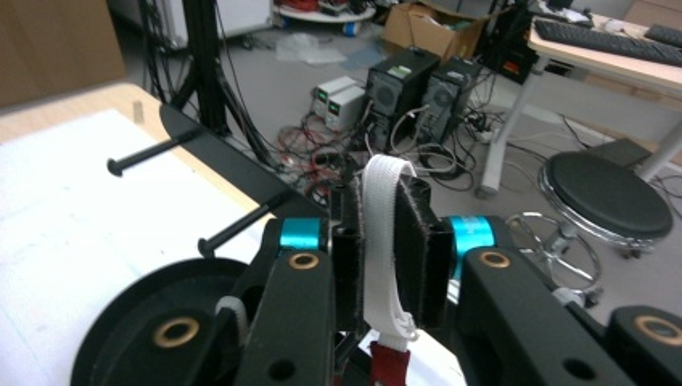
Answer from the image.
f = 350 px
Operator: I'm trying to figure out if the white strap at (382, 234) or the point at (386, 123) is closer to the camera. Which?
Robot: Pretty sure it's the white strap at (382, 234).
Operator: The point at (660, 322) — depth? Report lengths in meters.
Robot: 0.054 meters from the camera.
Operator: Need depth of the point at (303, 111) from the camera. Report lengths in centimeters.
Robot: 179.8 centimeters from the camera.
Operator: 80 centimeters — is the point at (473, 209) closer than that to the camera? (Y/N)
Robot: N
